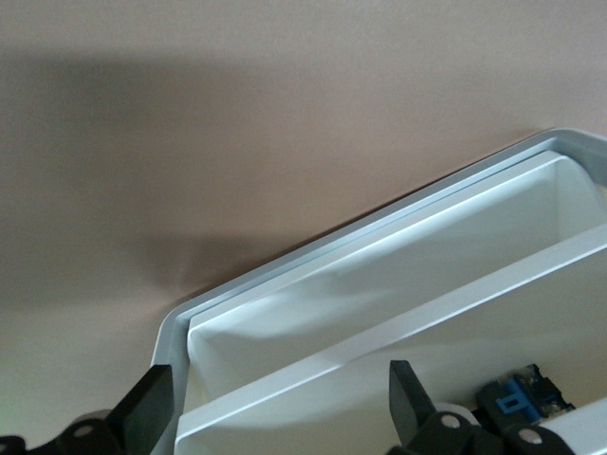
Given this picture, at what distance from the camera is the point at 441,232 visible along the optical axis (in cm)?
21.6

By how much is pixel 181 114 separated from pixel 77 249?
0.11 meters

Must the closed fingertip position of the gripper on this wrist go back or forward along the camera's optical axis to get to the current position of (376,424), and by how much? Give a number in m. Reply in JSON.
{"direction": "forward", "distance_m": 0.032}

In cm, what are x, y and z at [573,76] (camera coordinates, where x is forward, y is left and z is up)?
(20.7, -15.2, 8.8)

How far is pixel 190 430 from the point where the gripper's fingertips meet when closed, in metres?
0.06

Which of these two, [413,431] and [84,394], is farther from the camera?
[84,394]

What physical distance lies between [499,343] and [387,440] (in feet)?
0.27

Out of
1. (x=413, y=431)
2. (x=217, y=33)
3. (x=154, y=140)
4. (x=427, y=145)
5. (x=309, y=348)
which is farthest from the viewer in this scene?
(x=309, y=348)

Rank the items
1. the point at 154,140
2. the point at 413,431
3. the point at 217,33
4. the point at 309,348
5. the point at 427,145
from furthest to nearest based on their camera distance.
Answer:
1. the point at 309,348
2. the point at 427,145
3. the point at 154,140
4. the point at 217,33
5. the point at 413,431

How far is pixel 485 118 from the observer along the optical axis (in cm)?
21.3

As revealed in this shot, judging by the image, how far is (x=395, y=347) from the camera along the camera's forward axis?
0.17 meters

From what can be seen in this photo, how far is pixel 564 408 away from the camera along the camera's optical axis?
0.17 meters

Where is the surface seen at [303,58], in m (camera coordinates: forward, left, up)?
(0.181, 0.001, 0.086)

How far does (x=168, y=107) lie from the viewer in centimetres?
18.3

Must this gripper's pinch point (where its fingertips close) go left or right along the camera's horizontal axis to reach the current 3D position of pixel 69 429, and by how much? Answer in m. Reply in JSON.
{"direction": "left", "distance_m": 0.057}

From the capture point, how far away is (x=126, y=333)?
0.850 ft

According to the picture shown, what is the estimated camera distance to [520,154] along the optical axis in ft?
0.70

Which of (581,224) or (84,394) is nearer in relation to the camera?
(581,224)

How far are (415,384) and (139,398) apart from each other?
0.09 meters

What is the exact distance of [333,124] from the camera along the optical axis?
0.20 meters

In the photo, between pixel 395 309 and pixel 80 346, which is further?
pixel 80 346

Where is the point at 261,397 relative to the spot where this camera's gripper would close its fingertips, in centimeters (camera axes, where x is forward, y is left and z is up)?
(0.6, 1.1, -1.5)

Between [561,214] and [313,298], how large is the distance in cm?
15.7

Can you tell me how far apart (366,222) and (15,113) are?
0.19m

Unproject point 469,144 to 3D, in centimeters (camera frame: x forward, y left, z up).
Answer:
(22.1, -9.9, 5.3)

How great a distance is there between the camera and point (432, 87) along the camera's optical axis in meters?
0.20

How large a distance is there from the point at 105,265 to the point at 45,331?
0.239 feet
